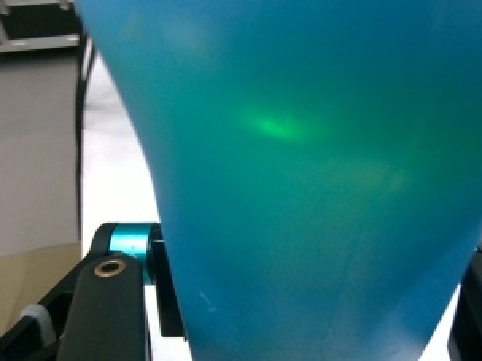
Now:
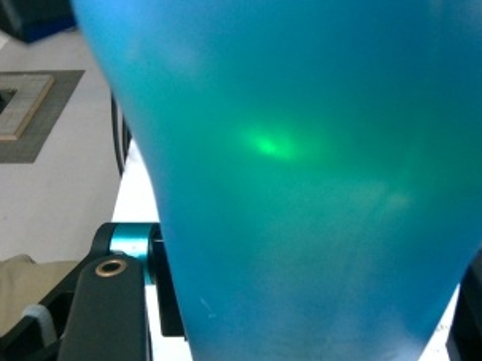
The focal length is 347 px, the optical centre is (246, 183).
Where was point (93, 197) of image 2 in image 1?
[23, 231]
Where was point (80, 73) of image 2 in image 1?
out of view
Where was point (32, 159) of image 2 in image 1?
out of view
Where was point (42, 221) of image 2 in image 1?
out of view
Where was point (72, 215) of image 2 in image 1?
[2, 252]
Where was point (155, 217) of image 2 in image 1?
[118, 170]
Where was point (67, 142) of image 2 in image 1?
out of view
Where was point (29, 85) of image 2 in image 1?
out of view
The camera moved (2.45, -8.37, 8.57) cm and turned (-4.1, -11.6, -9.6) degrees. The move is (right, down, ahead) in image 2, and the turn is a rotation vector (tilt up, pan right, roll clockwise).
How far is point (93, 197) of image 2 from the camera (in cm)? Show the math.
In image 1: (23, 231)
Lens distortion: small
Without the rotation = (23, 231) rotated by (4.1, 11.6, 9.6) degrees = (110, 174)
Shift in y = 174 − 197 = -23 px
Pixels from centre = 174 − 183 = -9 px
Depth = (focal length × move down − pixels from centre × move ahead) ÷ shift = (347 × (-8.37) − (-9) × 8.57) ÷ (-23) = (-2904.39 − (-77.13)) ÷ (-23) = -2827.26 ÷ (-23) = 122.9 cm
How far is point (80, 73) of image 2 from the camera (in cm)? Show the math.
In image 1: out of view, so can't triangulate
Depth ≈ 175.3 cm
